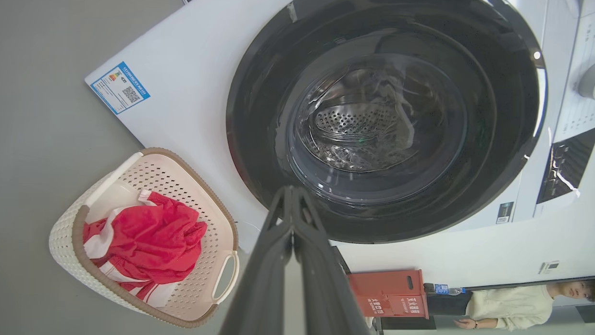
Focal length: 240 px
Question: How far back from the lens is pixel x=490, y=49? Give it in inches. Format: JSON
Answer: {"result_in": 11.8}

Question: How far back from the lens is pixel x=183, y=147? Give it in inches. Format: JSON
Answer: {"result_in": 19.9}

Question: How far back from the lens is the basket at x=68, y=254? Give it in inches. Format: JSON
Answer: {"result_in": 11.6}

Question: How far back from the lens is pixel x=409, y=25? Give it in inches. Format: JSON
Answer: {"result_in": 11.9}

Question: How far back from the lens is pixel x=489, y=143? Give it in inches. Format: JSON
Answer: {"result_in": 14.7}

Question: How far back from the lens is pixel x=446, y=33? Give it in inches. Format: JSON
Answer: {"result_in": 11.9}

